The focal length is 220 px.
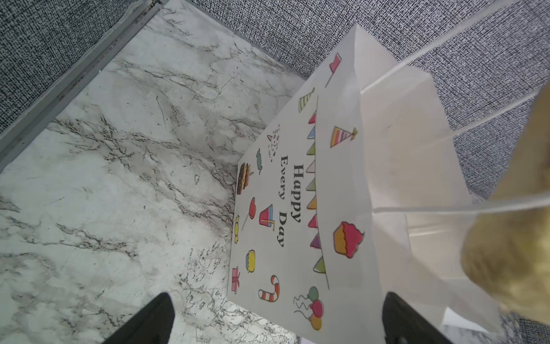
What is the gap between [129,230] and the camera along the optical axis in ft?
0.977

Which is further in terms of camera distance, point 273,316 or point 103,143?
point 103,143

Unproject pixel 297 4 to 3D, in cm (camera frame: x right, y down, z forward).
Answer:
(4.9, -33.2, 46.9)

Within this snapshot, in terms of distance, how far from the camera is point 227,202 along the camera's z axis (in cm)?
36.4

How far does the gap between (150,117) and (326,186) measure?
339mm

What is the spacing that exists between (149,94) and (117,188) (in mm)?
163

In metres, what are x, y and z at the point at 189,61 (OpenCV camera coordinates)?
(-0.169, -0.203, 0.434)

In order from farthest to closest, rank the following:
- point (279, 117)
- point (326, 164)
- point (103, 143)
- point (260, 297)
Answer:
point (103, 143) > point (279, 117) > point (260, 297) > point (326, 164)

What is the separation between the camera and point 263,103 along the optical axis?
0.472 m

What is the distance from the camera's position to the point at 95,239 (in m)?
0.280

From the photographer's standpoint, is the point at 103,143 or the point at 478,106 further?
the point at 478,106

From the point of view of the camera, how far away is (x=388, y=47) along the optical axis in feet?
1.590

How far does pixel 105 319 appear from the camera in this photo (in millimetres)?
256

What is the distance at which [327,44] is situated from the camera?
513 mm

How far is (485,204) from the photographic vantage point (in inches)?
3.63

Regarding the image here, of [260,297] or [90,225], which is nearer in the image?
[260,297]

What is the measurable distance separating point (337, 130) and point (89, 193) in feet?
1.105

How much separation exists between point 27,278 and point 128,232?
0.104 m

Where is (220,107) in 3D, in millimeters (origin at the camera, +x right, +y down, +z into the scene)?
(-106, -116, 426)

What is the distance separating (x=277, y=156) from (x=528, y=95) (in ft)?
1.995

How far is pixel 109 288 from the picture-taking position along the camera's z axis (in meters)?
0.268

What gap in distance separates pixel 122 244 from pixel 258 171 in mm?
212

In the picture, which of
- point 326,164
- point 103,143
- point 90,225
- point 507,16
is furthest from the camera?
point 507,16
